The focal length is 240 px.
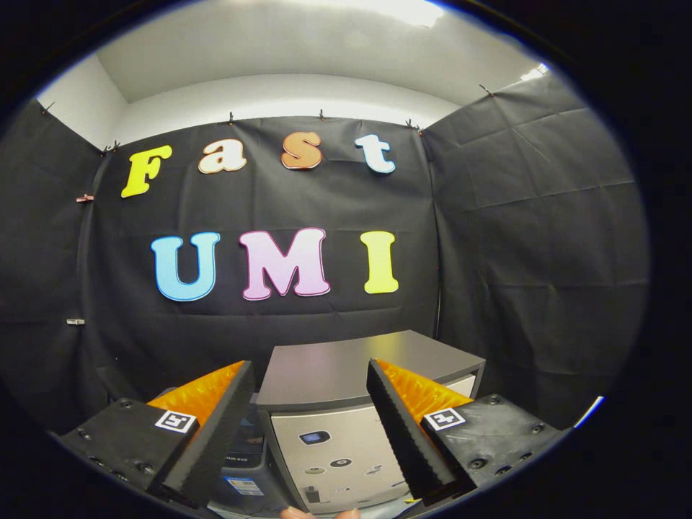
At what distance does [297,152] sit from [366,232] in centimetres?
55.4

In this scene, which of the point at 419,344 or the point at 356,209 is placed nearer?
the point at 419,344

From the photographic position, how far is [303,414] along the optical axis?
275 mm

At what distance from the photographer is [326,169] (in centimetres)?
104.2

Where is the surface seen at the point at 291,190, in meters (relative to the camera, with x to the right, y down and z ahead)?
(-0.231, -0.351, 0.983)

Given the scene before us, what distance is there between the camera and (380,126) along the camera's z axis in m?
1.147

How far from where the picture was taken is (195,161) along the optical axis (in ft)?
2.880

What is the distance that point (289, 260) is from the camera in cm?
93.5

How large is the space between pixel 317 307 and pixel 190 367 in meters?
0.642

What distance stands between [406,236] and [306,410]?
0.944 m

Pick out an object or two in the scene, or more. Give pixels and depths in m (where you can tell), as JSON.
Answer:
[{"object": "dark cloth walls", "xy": [536, 216]}, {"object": "white ceiling", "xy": [305, 43]}, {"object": "washing machine", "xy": [342, 411], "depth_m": 0.286}]

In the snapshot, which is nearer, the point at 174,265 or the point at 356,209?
the point at 174,265

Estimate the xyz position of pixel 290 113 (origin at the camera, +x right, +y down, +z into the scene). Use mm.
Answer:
(-269, -949, 1061)

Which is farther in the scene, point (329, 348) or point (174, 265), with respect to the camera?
point (174, 265)

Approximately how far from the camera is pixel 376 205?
1.067 meters

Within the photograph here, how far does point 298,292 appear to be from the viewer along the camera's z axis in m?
0.927

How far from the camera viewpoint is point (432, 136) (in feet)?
3.607

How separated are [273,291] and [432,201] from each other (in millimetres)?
915
